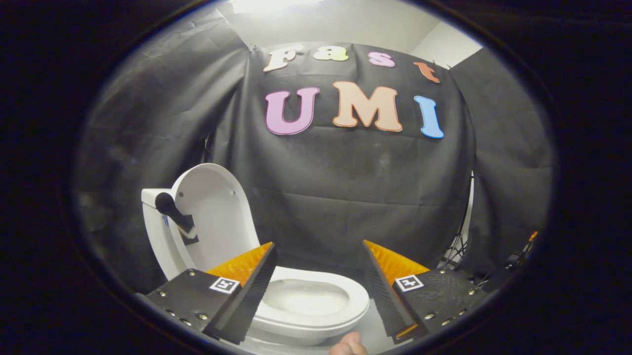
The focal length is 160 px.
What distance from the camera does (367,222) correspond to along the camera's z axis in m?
0.71

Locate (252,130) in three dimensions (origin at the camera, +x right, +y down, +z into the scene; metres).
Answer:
(-0.384, -0.347, 0.811)

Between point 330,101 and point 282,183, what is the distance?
545 mm

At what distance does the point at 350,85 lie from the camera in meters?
0.73

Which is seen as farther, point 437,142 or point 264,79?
point 264,79

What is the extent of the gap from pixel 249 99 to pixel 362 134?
739 mm

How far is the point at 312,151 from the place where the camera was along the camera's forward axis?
0.76 meters

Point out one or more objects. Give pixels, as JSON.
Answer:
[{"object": "dark flush handle", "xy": [170, 209]}, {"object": "tank", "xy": [150, 197]}, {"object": "toilet lid", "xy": [217, 217]}]

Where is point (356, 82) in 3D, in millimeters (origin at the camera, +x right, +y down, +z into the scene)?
(201, -656, 726)

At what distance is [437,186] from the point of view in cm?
67.6

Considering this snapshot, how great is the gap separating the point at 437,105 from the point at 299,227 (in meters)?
1.14

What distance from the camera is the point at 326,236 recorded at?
2.417 ft

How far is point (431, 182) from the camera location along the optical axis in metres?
0.68

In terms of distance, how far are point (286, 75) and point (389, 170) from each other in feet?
2.95

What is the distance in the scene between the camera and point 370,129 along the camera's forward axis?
2.379 ft

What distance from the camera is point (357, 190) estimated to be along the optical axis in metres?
0.73

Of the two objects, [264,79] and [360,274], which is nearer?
[360,274]
